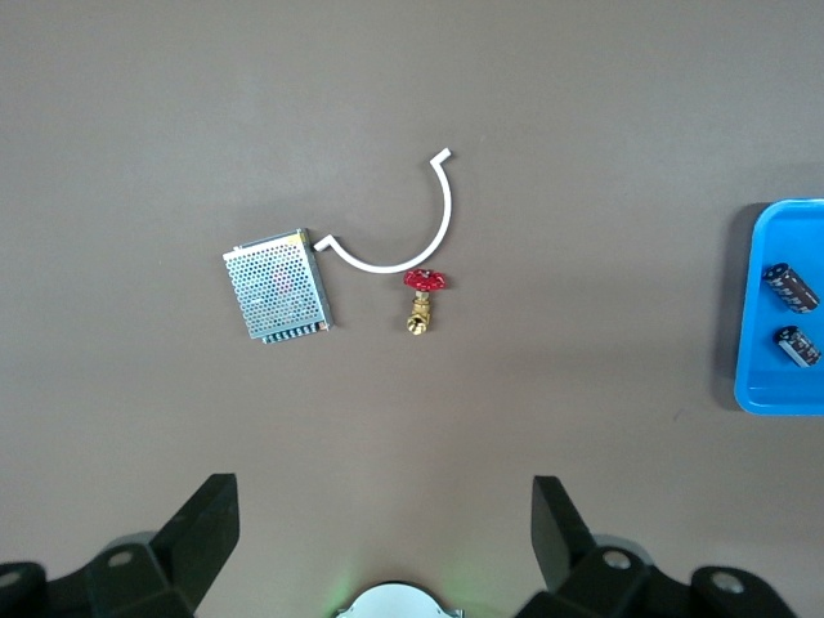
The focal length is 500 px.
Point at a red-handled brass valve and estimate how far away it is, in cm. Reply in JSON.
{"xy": [421, 280], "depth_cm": 59.3}
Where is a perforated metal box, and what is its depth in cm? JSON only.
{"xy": [273, 271], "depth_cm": 59.9}
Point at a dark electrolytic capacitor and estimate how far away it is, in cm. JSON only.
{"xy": [786, 282], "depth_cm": 58.5}
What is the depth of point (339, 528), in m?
0.71
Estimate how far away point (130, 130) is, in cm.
61.0
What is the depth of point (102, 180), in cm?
62.3
